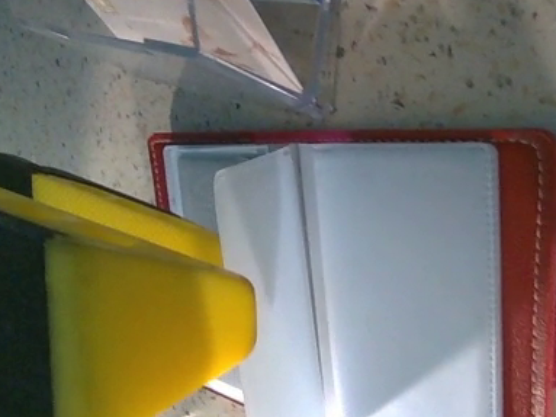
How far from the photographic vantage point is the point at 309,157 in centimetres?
16.2

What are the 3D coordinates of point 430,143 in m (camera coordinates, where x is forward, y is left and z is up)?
(0.137, -0.037, 0.016)

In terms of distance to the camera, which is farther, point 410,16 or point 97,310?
point 410,16

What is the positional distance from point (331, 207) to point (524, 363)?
65 mm

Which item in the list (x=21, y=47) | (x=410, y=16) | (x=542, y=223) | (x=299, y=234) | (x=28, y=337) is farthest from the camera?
(x=21, y=47)

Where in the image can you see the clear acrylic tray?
[295,26]

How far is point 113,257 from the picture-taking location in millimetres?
89

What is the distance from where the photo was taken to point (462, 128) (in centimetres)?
13.5

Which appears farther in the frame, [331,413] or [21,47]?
[21,47]

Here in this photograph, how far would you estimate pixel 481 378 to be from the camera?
13.4cm

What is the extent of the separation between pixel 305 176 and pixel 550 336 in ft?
0.26

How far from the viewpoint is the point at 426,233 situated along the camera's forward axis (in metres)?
0.14

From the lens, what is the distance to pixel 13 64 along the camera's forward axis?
1.069 ft

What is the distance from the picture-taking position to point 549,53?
11.8 centimetres

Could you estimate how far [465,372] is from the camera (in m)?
0.14

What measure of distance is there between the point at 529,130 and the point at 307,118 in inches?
2.79

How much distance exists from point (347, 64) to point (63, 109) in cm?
18.1

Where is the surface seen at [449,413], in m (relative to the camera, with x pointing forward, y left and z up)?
(0.143, -0.045, -0.054)
